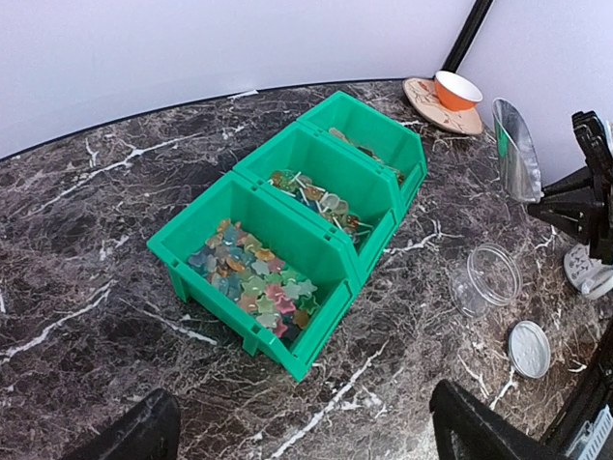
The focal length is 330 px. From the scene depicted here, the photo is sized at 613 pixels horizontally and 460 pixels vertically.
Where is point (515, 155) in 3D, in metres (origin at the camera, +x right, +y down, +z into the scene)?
(0.181, -0.065, 0.243)

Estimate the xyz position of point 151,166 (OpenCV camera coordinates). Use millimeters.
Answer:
(-213, -88, 418)

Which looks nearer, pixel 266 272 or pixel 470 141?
pixel 266 272

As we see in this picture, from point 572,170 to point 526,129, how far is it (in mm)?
535

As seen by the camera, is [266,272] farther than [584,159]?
No

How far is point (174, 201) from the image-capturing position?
39.4 centimetres

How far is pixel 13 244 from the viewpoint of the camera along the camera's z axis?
30.4cm

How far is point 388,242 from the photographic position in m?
0.43

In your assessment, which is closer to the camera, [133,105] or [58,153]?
[58,153]

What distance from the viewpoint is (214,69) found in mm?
511

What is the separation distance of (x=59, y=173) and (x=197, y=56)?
0.936 feet

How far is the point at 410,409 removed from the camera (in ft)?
1.01

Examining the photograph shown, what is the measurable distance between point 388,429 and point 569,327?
37.7 centimetres

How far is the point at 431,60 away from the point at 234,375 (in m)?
0.84

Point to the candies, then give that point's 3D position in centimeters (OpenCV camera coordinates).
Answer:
[254, 279], at (-5.4, 5.2, 34.3)

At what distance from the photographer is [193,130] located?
47.3cm

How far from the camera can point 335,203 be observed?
1.381ft

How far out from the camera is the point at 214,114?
0.50 meters
